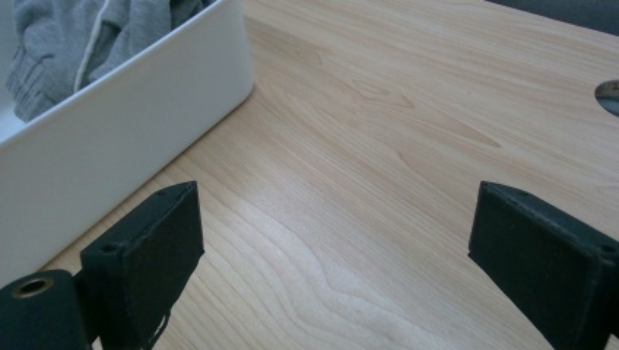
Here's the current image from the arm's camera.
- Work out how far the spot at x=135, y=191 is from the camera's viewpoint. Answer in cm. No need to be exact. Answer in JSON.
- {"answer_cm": 24}
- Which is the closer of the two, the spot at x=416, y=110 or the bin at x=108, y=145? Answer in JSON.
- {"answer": "bin at x=108, y=145"}
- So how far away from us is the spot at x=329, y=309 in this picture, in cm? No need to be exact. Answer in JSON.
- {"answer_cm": 18}
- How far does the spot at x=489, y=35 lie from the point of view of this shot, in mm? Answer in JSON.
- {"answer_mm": 311}
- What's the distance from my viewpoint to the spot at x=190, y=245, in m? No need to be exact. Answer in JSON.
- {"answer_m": 0.08}
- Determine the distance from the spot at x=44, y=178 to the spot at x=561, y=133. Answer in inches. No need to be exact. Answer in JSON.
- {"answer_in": 14}
